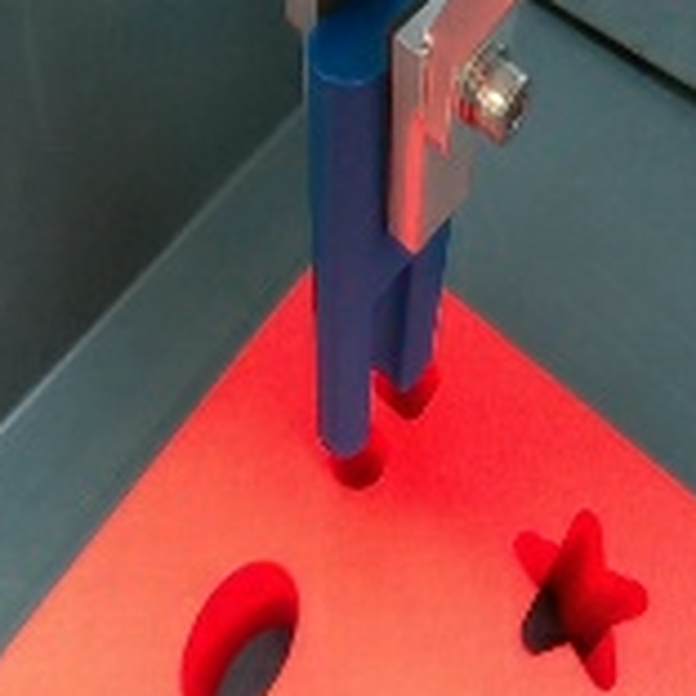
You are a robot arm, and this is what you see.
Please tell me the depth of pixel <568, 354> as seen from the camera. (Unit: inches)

11.3 in

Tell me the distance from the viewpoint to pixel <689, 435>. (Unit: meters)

0.271 m

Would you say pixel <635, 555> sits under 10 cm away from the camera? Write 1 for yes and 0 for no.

0

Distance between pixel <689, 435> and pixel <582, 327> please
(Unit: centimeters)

5.2 cm

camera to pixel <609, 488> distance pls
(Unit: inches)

8.2 in

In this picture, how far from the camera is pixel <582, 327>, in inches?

11.5 in

